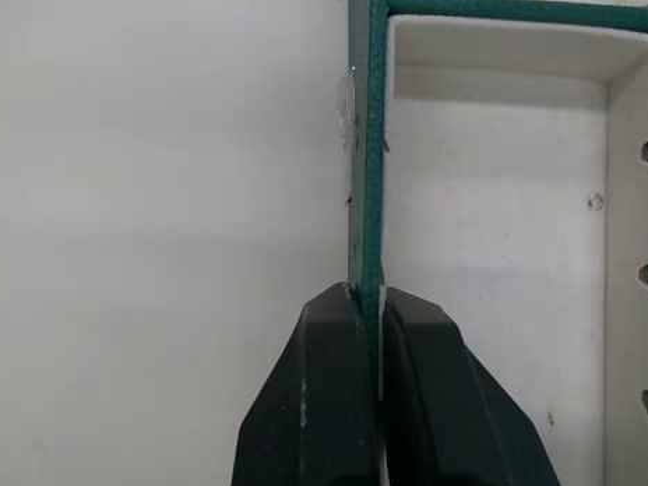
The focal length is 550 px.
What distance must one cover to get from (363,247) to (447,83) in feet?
0.159

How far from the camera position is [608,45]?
0.101 m

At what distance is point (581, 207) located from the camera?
115 mm

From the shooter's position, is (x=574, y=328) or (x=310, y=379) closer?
(x=310, y=379)

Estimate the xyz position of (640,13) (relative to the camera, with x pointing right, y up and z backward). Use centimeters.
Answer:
(5.7, 4.1, -9.7)

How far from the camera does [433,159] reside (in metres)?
0.115

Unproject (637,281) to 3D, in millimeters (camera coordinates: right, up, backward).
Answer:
(59, -7, -103)

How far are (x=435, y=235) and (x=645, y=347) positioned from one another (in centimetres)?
4.4

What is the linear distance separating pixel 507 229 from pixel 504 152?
0.017 meters

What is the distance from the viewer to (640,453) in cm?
9.8

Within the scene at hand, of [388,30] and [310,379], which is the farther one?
[388,30]

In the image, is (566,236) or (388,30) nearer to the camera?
(388,30)

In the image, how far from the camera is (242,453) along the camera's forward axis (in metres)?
0.063

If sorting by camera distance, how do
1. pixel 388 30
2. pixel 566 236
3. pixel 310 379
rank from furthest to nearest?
pixel 566 236
pixel 388 30
pixel 310 379

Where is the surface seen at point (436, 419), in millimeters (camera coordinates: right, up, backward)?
(13, -21, -63)

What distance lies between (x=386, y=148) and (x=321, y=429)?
0.162ft

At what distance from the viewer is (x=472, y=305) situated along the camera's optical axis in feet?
0.369

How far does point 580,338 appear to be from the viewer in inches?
4.40

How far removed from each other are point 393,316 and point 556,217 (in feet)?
0.177

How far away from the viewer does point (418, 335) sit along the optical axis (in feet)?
0.245

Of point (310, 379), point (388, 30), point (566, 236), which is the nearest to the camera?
point (310, 379)

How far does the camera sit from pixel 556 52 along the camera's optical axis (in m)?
0.105
